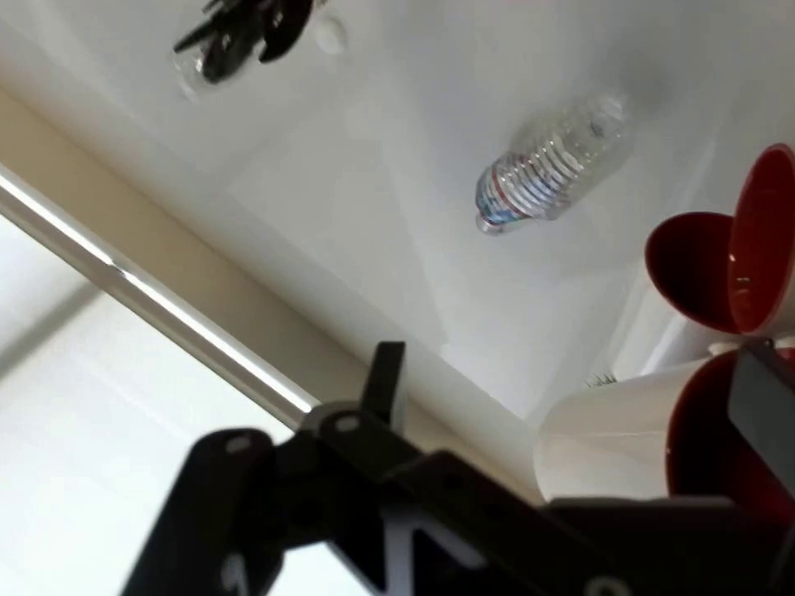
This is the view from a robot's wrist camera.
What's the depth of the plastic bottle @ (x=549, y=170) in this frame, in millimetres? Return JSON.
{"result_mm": 462}
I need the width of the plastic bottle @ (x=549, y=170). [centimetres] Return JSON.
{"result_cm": 6.3}
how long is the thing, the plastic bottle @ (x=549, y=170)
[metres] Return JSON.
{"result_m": 0.165}
